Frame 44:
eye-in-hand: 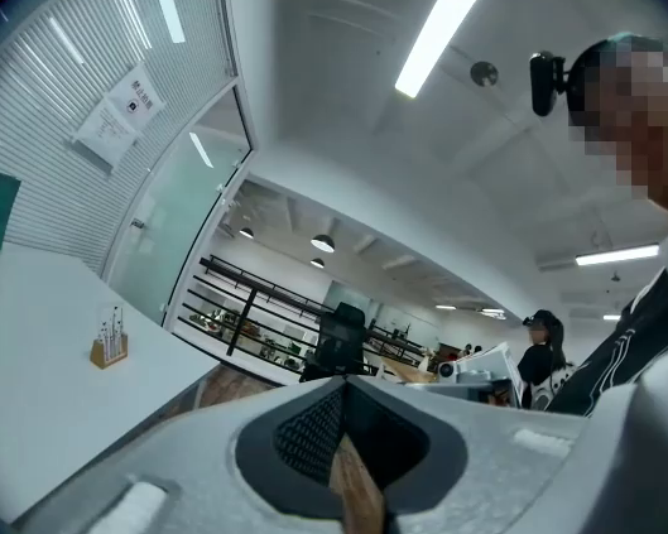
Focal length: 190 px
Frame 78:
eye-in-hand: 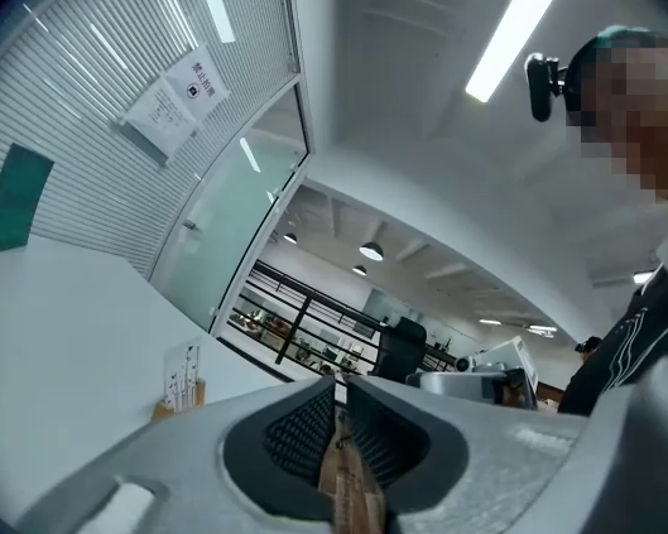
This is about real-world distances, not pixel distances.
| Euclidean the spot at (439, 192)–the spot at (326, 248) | 3.04 metres |
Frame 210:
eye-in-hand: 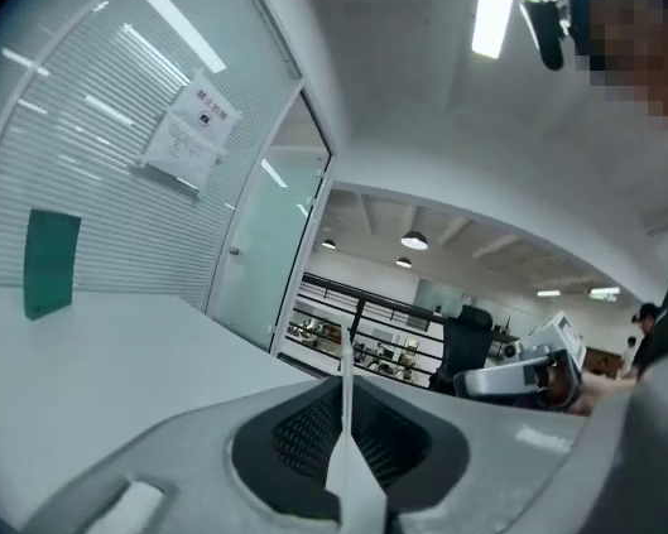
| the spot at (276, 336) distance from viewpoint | 1.92 metres |
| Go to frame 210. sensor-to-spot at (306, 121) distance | 1.49 metres |
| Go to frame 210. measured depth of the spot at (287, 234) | 1.87 metres |
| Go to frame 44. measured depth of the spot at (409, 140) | 2.35 metres |
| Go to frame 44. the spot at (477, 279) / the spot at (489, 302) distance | 0.60 metres |
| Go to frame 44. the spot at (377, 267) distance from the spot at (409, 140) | 3.30 metres |
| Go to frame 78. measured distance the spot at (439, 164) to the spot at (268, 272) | 2.62 metres |
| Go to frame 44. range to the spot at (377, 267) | 5.10 metres |
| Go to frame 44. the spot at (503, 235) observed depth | 2.69 metres |
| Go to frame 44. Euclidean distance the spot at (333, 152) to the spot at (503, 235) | 3.20 metres |
